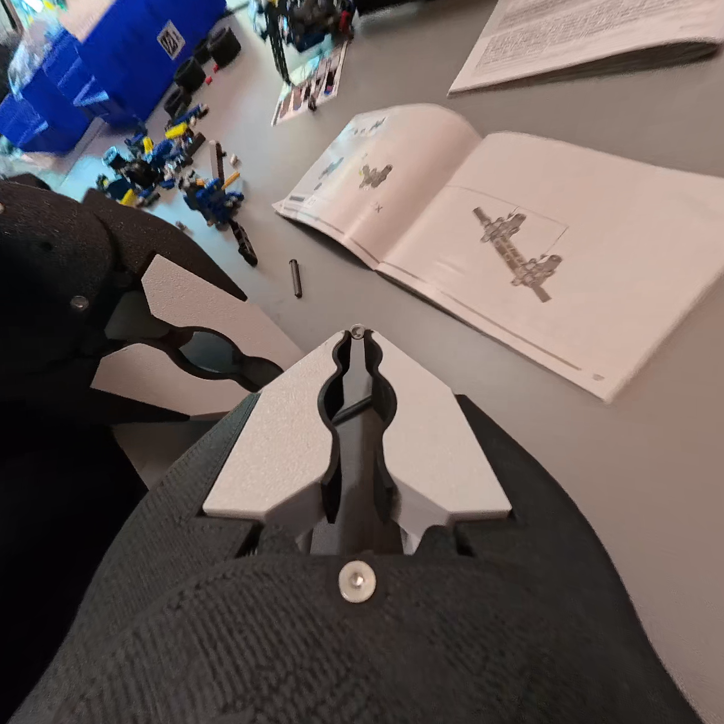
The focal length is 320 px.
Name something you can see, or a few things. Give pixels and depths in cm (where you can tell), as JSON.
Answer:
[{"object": "grey table", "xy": [632, 474], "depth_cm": 11.2}, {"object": "blue box", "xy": [115, 55], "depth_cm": 47.1}, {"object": "part-built model", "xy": [306, 14], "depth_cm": 30.8}, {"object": "open instruction booklet", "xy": [510, 250], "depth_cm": 15.8}, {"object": "black axle", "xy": [295, 278], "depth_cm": 21.8}, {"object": "small light grey pin", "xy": [356, 330]}]

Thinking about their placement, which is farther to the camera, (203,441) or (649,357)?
(649,357)

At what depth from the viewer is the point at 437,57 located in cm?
24.5

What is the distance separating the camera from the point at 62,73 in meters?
0.571

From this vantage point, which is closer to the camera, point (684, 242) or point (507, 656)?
point (507, 656)

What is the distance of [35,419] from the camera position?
24.6cm

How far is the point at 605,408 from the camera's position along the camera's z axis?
0.122 metres

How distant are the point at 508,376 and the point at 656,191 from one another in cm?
10.3

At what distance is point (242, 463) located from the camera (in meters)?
0.073

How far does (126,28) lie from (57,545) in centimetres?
69.6

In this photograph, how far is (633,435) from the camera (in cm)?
11.6

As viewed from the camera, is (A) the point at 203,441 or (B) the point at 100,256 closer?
(A) the point at 203,441

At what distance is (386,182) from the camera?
0.197 metres

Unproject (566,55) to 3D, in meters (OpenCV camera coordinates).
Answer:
(0.117, -0.176, 0.183)

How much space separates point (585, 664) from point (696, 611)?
94 millimetres

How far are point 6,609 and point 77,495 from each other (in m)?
0.071

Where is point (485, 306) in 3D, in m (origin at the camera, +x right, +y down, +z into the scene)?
(0.060, -0.027, 0.155)

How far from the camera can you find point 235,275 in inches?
10.19
